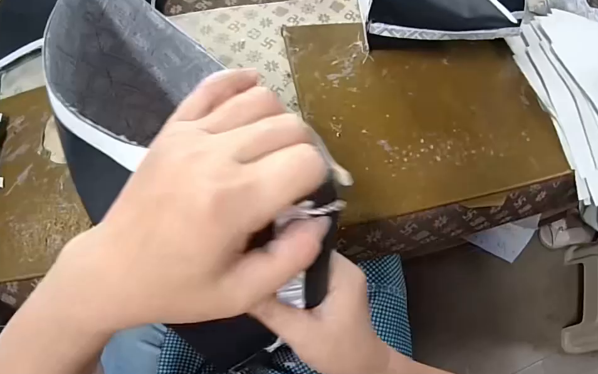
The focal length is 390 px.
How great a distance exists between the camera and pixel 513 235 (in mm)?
1080

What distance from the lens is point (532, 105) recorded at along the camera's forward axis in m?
0.53

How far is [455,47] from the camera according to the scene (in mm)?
570

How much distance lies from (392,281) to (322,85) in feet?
1.07

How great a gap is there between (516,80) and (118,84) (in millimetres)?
598

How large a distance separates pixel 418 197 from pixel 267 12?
375 mm

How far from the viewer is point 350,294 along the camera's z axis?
9.93 inches

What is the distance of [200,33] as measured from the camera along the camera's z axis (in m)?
0.55

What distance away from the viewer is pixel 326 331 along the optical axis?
24.6 centimetres

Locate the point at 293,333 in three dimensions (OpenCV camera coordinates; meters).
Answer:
(-0.005, 0.098, 0.244)

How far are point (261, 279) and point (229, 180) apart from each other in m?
0.05

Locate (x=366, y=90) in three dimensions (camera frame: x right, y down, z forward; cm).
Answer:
(9.3, -13.3, 51.5)

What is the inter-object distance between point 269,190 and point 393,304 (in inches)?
19.31

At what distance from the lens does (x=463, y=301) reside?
3.795 feet

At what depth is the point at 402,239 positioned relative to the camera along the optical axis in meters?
0.48

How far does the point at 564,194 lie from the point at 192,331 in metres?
0.63

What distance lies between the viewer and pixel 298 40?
1.769 ft

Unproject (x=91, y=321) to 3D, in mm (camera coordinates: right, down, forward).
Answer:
(-105, 69, 165)
